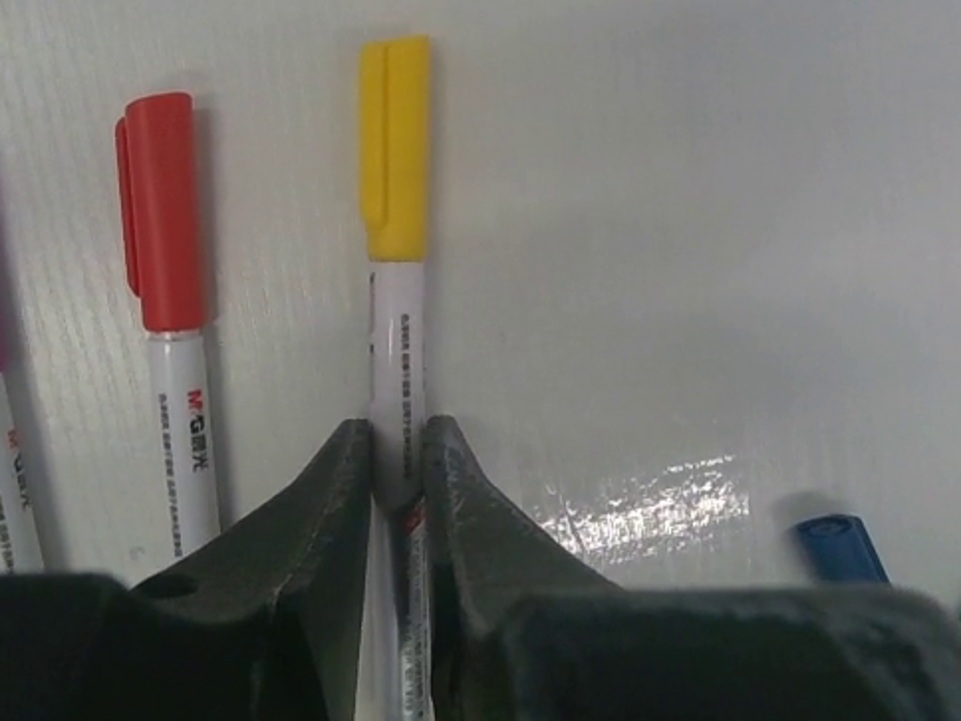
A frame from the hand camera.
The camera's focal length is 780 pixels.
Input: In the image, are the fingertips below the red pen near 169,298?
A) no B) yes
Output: B)
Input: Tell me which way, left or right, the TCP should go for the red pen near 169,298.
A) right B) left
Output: B)
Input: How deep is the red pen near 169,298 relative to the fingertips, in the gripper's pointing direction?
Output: 1.1 centimetres
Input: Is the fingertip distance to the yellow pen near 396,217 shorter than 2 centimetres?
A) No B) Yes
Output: A)
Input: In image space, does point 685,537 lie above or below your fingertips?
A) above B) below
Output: B)
